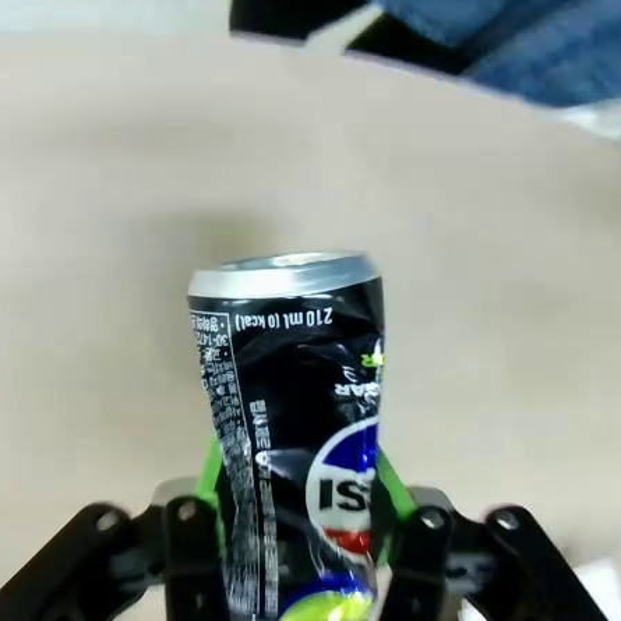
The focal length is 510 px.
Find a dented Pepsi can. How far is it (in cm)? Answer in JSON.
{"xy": [288, 324], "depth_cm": 10.9}
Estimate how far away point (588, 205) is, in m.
0.229
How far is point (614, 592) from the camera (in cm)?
24.5
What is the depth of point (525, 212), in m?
0.224
